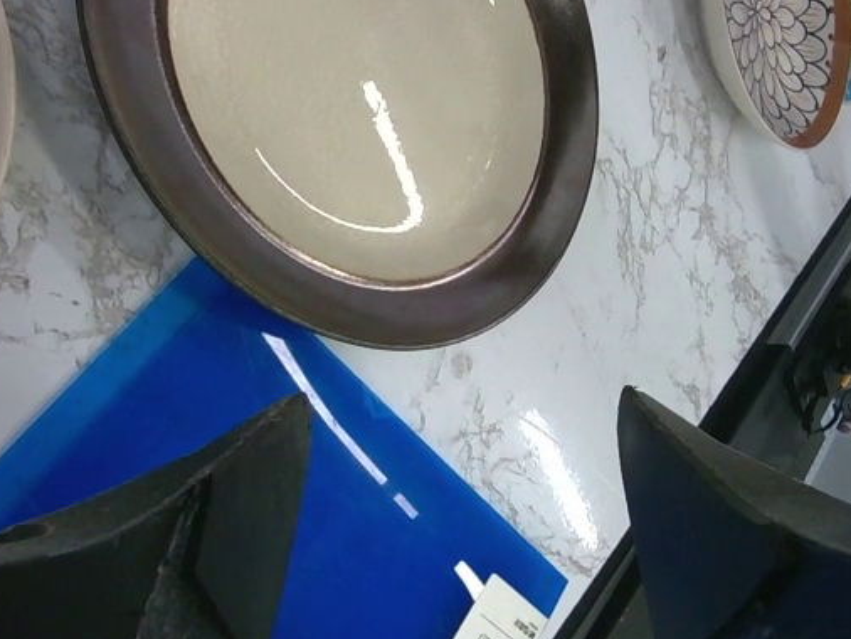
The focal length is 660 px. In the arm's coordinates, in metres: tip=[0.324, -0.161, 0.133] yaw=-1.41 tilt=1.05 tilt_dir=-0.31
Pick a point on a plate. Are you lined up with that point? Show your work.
Plate: at (352, 105)
Spot straight below the gripper: (260, 376)
Error right in the picture ≈ 0.038 m
Error up in the picture ≈ 0.109 m
Picture right, in the arm's axes = (cos(yaw), sin(yaw)) = (cos(-1.41), sin(-1.41)) = (0.160, -0.987)
Picture up, in the arm's axes = (-sin(yaw), cos(yaw)) = (0.987, 0.160)
Move = error right · picture right + error up · picture up = 0.038 · (0.160, -0.987) + 0.109 · (0.987, 0.160) = (0.114, -0.020) m
New position = tip + move = (0.324, -0.161) + (0.114, -0.020) = (0.438, -0.181) m
Distance to move = √(0.114² + (-0.020)²) = 0.116 m
Lined up (within 0.02 m)? 0.116 ≥ 0.02, so no
